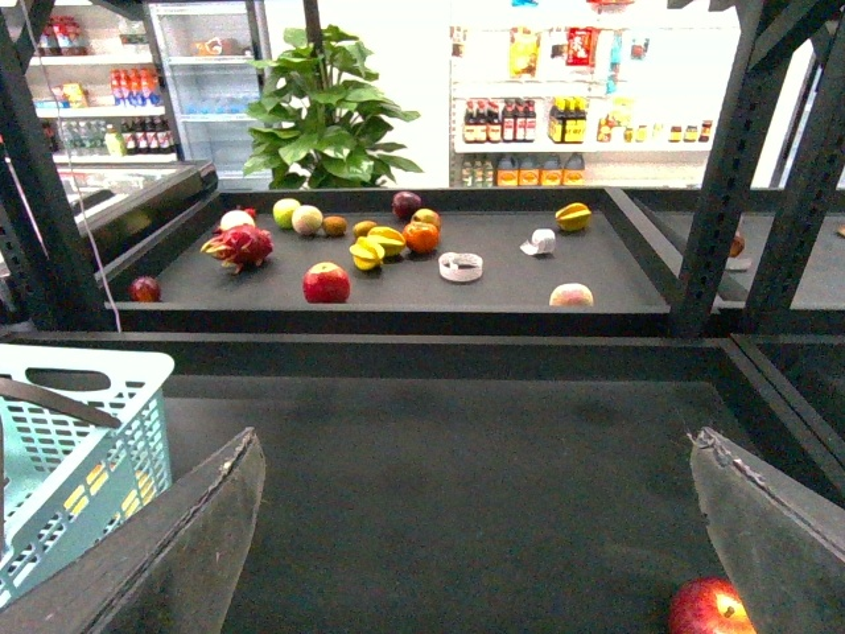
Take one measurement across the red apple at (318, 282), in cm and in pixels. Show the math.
Physical size ≈ 9.0 cm
Edge pixels: (302, 283), (348, 281)
Apparent size = √((348 - 302)² + (283 - 281)²) = 46 px
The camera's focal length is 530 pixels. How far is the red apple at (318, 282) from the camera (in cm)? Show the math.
Depth = focal length × physical size / apparent size = 530 × 9.0 / 46 = 103.7 cm
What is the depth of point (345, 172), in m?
2.15
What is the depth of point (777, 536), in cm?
7.7
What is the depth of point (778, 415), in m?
0.66
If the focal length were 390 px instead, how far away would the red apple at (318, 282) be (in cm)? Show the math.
Depth = focal length × physical size / apparent size = 390 × 9.0 / 46 = 76.3 cm
